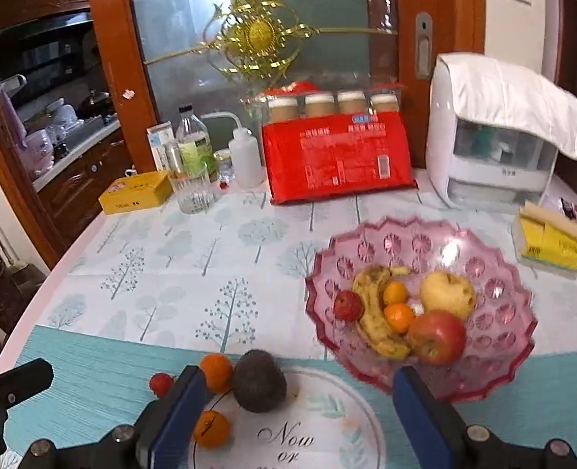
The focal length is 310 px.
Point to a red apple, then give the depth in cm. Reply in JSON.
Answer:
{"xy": [438, 336], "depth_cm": 27.6}

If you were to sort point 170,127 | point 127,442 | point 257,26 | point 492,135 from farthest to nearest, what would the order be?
point 170,127
point 257,26
point 492,135
point 127,442

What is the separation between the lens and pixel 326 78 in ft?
2.131

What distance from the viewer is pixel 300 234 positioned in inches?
20.71

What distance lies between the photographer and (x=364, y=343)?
1.029 feet

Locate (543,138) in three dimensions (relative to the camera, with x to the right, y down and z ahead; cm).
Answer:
(42.9, -18.9, 38.3)

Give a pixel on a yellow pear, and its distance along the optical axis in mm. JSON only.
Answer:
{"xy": [448, 293], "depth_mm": 319}

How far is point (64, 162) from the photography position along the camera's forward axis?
4.087 ft

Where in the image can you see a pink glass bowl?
(501,288)

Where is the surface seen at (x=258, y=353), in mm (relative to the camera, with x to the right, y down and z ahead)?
(-32, 123, 306)

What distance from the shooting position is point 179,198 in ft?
1.994

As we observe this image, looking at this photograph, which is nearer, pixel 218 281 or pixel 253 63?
pixel 218 281

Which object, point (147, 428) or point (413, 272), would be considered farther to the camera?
point (413, 272)

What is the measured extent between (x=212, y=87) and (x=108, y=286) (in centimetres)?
51.5

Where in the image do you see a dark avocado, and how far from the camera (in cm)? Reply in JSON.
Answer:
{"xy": [258, 381], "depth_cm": 27.2}

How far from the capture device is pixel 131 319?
0.415 metres

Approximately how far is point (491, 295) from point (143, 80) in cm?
85.4

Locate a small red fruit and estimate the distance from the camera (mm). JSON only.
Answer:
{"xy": [161, 383], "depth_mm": 295}

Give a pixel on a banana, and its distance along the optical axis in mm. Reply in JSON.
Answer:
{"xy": [374, 313], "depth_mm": 323}

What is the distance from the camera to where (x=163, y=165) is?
0.760 meters

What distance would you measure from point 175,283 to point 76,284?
235 mm

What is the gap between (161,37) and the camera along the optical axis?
0.610 metres

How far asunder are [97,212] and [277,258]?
58.98 inches
